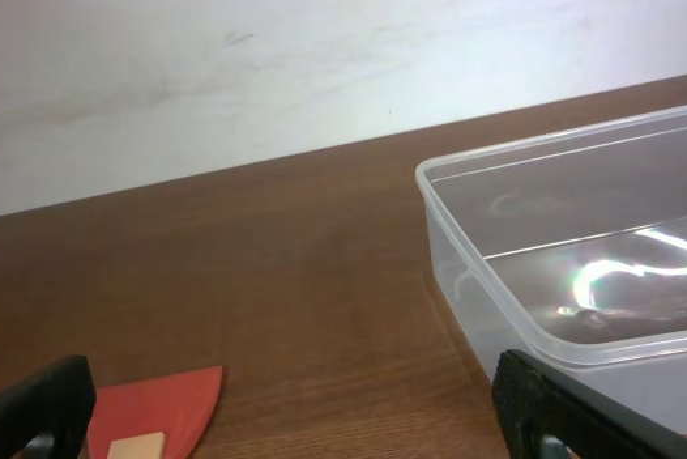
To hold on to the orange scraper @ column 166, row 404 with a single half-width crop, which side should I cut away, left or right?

Right.

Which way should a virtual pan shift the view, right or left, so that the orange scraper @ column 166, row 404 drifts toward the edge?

Right.

